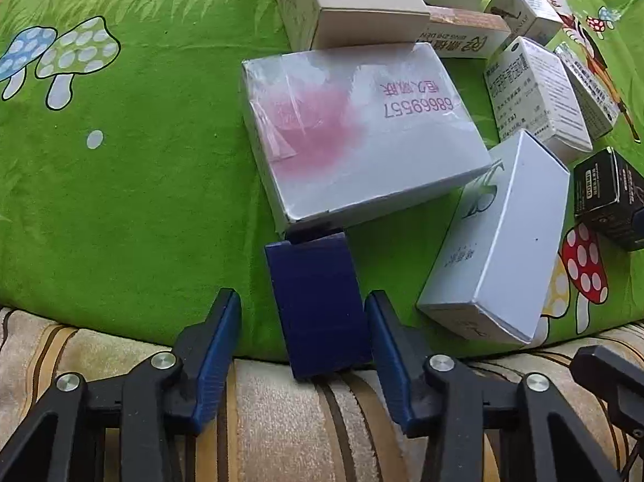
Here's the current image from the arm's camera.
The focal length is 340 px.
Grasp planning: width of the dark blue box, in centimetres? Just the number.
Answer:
2.8
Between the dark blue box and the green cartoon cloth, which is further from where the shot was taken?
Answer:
green cartoon cloth
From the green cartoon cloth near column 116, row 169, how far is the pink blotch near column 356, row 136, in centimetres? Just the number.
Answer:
10.3
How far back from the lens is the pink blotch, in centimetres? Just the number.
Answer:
11.4
